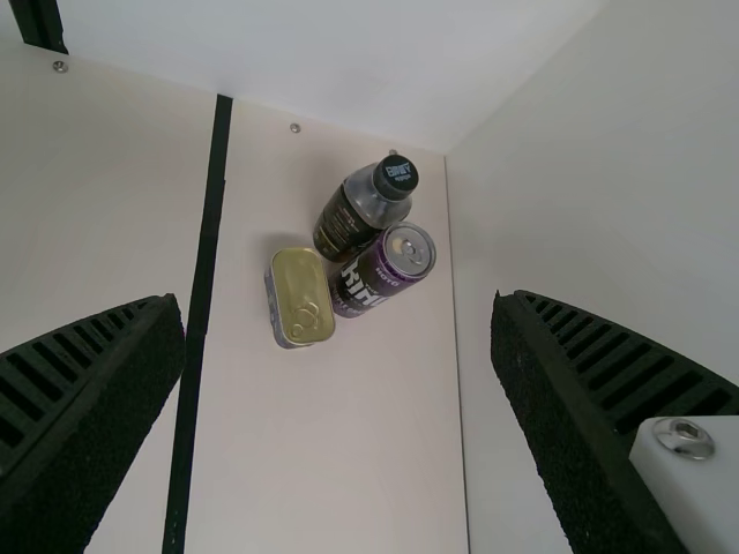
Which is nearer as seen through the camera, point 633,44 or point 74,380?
point 74,380

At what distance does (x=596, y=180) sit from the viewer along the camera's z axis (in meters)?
0.414

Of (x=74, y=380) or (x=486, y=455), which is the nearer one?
(x=74, y=380)

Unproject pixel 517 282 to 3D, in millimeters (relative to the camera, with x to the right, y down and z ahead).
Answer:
(161, 6, 496)

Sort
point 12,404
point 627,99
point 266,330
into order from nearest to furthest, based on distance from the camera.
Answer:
point 12,404 < point 627,99 < point 266,330

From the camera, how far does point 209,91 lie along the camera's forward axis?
542 mm

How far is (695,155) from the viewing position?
33.3cm

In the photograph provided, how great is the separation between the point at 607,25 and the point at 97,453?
0.518 metres

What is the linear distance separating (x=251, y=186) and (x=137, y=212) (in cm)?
12.5

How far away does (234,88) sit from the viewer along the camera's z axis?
0.539m

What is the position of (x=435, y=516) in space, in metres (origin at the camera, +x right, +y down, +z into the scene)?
(0.072, 0.265, 0.498)

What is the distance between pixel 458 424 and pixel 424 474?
7.5cm

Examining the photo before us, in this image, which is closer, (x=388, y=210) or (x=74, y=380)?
(x=74, y=380)

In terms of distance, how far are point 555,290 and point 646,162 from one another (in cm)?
13.8

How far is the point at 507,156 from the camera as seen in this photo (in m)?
0.541

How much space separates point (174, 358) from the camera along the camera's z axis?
0.101 meters

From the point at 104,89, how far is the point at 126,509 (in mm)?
425

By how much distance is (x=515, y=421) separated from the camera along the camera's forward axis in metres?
0.473

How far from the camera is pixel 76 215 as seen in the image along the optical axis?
440mm

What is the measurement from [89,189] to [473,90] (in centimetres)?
44.2

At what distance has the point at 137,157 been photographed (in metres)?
0.482

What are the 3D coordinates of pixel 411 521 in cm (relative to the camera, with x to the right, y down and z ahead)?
(4.4, 26.3, 48.5)

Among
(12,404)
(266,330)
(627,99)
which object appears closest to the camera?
(12,404)
